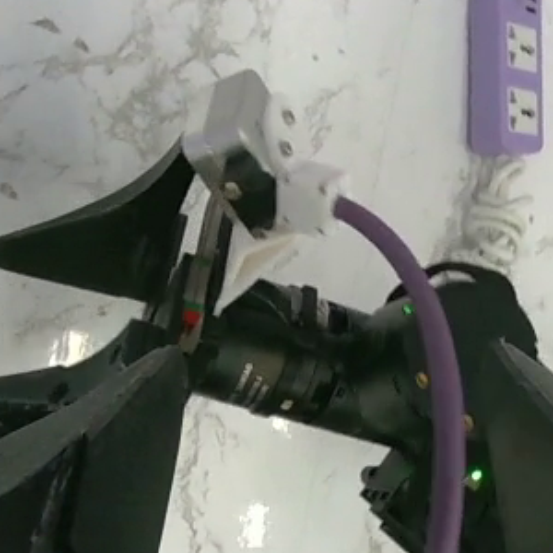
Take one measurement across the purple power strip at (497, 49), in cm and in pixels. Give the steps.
Actual span ≈ 5.6 cm
Edge pixels: (469, 49), (541, 49)
Span in the image = 541 - 469 = 72 px
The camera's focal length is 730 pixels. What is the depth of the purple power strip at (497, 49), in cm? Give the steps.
Depth = focal length * actual span / span in the image = 730 * 5.6 / 72 = 56.8 cm
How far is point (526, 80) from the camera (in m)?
0.555
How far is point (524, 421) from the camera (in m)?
0.118
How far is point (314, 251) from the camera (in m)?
0.496
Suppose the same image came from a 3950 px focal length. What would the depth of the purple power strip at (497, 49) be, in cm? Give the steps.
Depth = focal length * actual span / span in the image = 3950 * 5.6 / 72 = 307.2 cm
